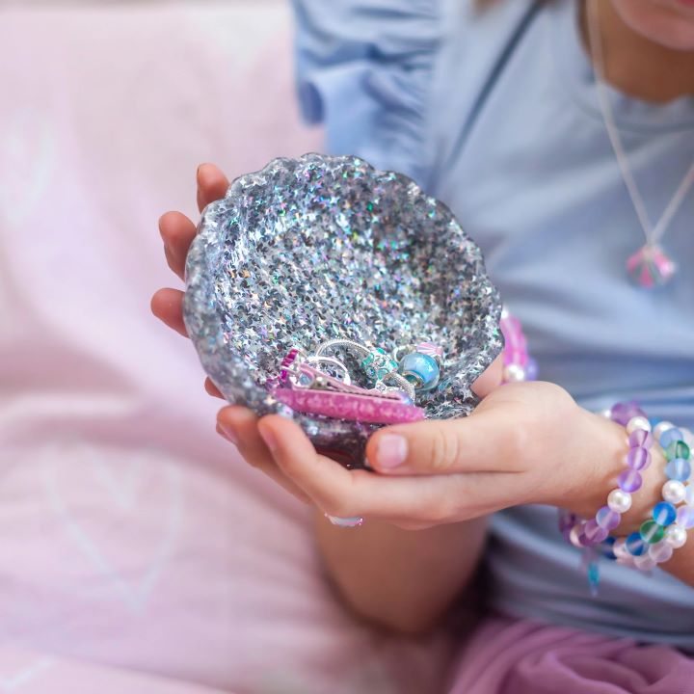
> Let me check the distance from the silver glitter shell dish located at (336, 284) to the pink glitter hair clip located at (338, 393).
A) 68 mm
B) 40 mm
C) 117 mm
D) 23 mm
A
> What's the depth to the pink glitter hair clip located at (338, 393)?
A) 1784 mm
B) 174 mm
C) 822 mm
D) 378 mm
D
> Tell me the distance from the camera to the pearl bracelet located at (667, 509).
A) 238 mm
B) 127 mm
C) 835 mm
D) 445 mm
D
> Give the depth of the silver glitter shell dish located at (336, 284) relative to the camera.
A) 221 mm
B) 436 mm
C) 112 mm
B
> What distance is there between the necklace pendant located at (651, 267) and the pearl bracelet located at (667, 509)?
A) 37 mm
B) 116 mm
C) 204 mm
D) 66 mm
B
> Need depth of the surface at (62, 597) from the camera.
A) 2035 mm
B) 265 mm
C) 1032 mm
D) 523 mm
D
